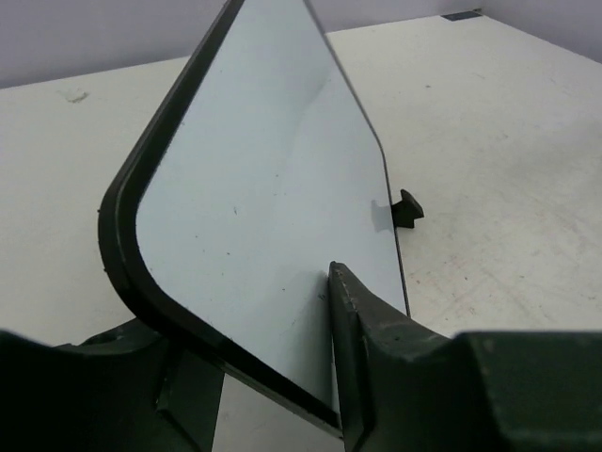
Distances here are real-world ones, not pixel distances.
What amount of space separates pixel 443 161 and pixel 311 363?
0.362 m

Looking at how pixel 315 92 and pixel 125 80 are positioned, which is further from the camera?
pixel 125 80

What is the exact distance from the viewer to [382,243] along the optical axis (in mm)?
263

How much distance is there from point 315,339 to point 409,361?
8.2cm

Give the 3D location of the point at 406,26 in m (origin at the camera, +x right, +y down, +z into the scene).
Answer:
(0.216, -0.388, 0.701)

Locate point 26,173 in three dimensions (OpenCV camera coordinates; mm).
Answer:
(-253, -53, 346)

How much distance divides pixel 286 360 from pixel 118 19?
52.1cm

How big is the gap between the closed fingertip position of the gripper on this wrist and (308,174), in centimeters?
4.7

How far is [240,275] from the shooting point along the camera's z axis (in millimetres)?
98

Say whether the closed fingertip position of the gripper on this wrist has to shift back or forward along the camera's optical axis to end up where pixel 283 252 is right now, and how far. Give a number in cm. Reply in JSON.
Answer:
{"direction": "back", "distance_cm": 2.5}

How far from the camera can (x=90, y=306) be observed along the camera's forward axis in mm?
263

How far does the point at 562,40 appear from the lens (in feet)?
2.445

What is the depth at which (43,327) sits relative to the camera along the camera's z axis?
250mm

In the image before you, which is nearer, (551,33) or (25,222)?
(25,222)

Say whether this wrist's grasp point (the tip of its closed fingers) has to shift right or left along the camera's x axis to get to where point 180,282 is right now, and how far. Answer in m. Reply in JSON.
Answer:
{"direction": "left", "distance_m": 0.019}

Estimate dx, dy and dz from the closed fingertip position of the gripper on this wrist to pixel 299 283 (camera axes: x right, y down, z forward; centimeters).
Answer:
(0.7, 0.2, -2.2)

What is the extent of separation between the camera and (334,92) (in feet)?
0.856

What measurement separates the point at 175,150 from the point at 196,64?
0.037 metres

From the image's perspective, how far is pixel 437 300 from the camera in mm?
290

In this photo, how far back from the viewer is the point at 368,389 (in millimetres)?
73

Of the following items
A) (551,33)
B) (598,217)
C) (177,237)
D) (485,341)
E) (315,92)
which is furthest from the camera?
(551,33)

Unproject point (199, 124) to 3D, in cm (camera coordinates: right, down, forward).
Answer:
(-2.6, -2.9, 10.4)

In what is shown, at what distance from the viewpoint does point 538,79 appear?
1.951ft

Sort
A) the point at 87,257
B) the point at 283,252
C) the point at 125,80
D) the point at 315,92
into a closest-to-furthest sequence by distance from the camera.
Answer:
the point at 283,252 < the point at 315,92 < the point at 87,257 < the point at 125,80

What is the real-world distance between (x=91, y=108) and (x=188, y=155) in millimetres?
408

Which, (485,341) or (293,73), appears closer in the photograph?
(485,341)
